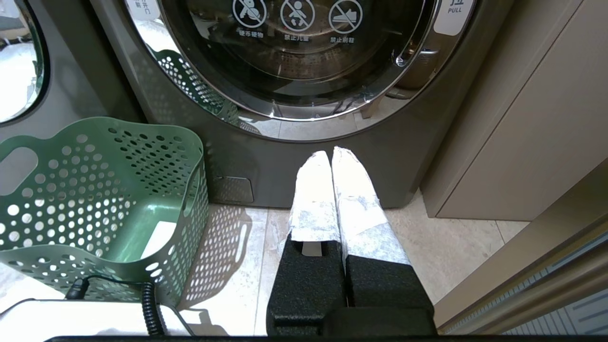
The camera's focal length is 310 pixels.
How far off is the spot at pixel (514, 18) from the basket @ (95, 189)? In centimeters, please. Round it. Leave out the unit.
92

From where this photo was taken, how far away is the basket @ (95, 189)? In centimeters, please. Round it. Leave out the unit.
72

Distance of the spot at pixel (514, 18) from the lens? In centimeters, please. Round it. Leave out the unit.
51

